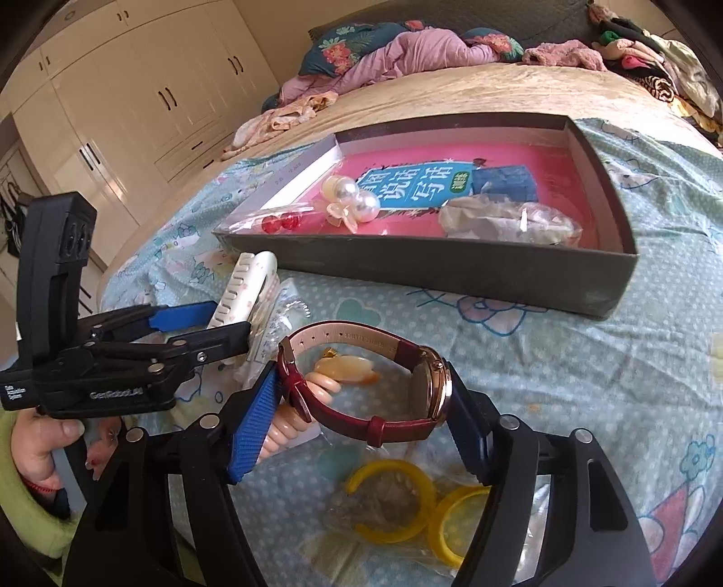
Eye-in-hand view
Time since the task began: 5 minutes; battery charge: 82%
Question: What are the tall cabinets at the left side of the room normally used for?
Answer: They are normally used for storing clothes and other household things.

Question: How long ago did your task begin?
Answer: 5 minutes ago

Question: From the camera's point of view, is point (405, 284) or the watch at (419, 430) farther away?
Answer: point (405, 284)

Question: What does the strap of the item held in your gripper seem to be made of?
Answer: It seems to be made of leather or a leather-like material.

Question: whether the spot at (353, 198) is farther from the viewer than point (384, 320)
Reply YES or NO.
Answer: YES

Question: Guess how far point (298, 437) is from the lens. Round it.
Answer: 12cm

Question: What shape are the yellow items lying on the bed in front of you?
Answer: They are shaped like rings.

